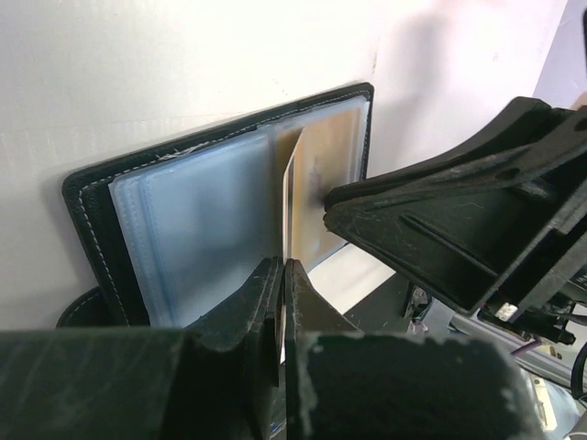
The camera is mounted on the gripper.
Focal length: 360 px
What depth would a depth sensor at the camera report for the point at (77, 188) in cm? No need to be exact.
roughly 10 centimeters

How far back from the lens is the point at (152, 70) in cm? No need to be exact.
roughly 11 centimeters

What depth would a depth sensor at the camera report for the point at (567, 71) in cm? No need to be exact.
roughly 56 centimeters

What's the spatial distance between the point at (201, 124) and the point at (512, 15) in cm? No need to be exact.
roughly 37 centimeters

